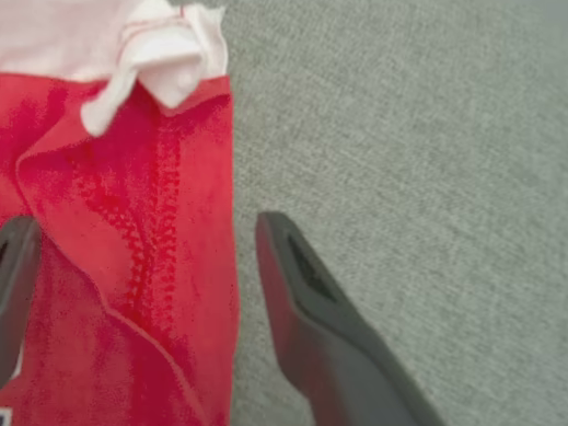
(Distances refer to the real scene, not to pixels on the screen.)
Euclidean the point at (445, 332)–the point at (510, 105): 0.080 metres.
nearer item, the point at (359, 392) vs the point at (510, 105): The point at (359, 392).
the point at (441, 358) distance to camera: 0.151 metres.
distance camera to the point at (383, 296): 0.149 metres.
sensor-to-point at (444, 245) distance: 0.162 metres.
